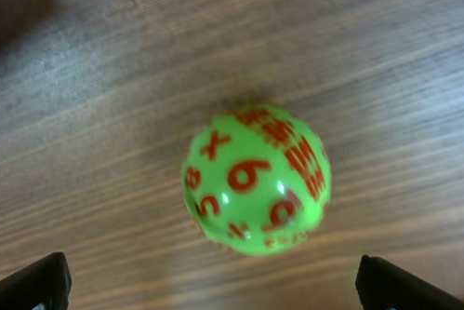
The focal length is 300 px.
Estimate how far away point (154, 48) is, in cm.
14.1
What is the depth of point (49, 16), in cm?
13.4
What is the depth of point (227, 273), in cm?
22.3
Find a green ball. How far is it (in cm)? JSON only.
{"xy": [258, 171], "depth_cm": 10.4}
